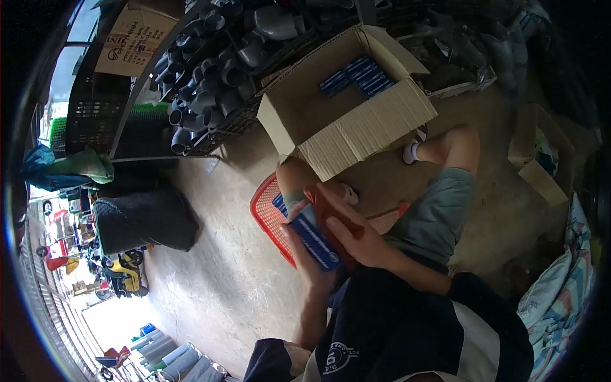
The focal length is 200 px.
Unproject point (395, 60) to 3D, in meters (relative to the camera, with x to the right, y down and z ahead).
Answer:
(0.213, -0.333, 0.364)

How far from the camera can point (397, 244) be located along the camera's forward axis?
426 mm

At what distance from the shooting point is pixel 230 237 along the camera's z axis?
4.325 feet

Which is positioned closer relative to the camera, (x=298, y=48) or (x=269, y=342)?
(x=269, y=342)

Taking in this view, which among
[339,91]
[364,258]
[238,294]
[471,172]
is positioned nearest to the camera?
[364,258]

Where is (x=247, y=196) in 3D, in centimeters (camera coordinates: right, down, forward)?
(-38.4, 1.1, 117.8)

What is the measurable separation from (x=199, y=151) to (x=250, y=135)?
1.133 ft

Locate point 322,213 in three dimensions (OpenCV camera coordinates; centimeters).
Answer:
(2.0, 2.7, 28.8)

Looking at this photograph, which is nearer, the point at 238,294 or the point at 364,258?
the point at 364,258

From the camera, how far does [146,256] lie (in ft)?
6.669

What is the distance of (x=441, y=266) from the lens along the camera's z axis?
1.244 ft

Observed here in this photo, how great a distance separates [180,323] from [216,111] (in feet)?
9.541

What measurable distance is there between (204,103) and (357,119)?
2.356ft

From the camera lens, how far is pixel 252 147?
1174 millimetres

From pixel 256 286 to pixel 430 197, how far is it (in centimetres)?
128.3

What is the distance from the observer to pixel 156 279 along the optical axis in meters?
1.987

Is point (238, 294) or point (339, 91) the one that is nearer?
point (339, 91)

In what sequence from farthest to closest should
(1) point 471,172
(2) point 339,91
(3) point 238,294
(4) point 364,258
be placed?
(3) point 238,294 → (2) point 339,91 → (1) point 471,172 → (4) point 364,258

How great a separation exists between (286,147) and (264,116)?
13.7 cm

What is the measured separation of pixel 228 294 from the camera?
146.7 centimetres

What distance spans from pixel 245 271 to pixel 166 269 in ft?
4.890

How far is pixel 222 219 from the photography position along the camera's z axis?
4.359 feet

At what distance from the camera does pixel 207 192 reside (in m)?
1.368
